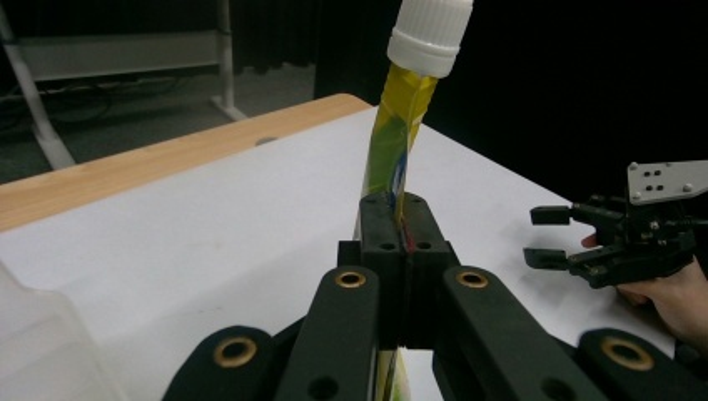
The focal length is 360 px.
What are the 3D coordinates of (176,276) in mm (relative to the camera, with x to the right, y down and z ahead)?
(-153, 65, 311)

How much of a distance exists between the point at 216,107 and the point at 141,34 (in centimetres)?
43.6

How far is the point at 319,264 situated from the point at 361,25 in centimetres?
98.5

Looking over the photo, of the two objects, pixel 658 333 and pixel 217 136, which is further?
pixel 217 136

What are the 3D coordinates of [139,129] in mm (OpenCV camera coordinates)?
(-909, -302, 1524)

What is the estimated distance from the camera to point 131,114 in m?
1.60

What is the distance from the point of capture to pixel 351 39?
3.827 ft

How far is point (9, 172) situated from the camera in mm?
1227

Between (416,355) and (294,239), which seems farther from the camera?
(294,239)

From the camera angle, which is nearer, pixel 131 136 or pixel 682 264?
pixel 682 264

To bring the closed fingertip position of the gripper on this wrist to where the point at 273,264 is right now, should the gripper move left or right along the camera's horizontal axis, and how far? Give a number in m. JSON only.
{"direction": "left", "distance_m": 0.085}

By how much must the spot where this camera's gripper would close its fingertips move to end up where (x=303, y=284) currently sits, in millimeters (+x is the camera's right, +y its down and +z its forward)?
(-56, 68, 214)

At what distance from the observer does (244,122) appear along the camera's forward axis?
0.56 meters

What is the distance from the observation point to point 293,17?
2.07m

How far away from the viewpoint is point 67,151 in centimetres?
131.1

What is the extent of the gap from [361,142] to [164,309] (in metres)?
0.34

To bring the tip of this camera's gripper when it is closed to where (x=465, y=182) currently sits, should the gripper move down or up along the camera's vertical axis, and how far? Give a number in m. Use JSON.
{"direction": "up", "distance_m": 0.032}

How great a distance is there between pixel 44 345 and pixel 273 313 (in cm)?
14.7

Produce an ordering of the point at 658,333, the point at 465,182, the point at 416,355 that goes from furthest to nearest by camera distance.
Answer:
the point at 465,182 > the point at 658,333 > the point at 416,355

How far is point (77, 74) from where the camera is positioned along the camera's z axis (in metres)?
1.32

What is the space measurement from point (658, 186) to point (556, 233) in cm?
15.7

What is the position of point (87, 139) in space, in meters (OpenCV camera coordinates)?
(-1.045, -0.240, 1.409)

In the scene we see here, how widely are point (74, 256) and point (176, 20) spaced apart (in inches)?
59.73

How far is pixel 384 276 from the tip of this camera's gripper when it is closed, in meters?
0.04

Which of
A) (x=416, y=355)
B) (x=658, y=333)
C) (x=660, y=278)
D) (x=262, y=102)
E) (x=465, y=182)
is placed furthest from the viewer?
(x=262, y=102)

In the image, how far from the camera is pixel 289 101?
78.94 inches

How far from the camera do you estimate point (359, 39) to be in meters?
1.14
